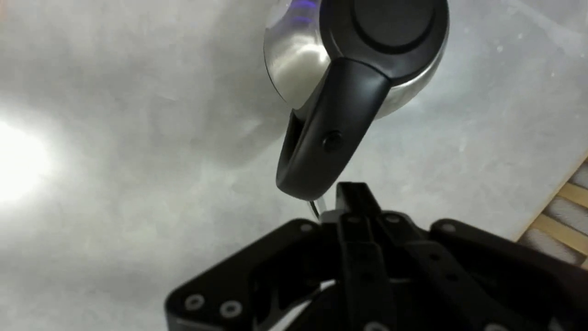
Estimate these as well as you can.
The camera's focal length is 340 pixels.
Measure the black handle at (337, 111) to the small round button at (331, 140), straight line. About 2.0 centimetres
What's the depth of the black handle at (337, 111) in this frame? About 22.0 centimetres
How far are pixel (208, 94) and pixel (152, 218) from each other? About 19.0 centimetres
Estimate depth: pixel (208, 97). About 43.1 centimetres
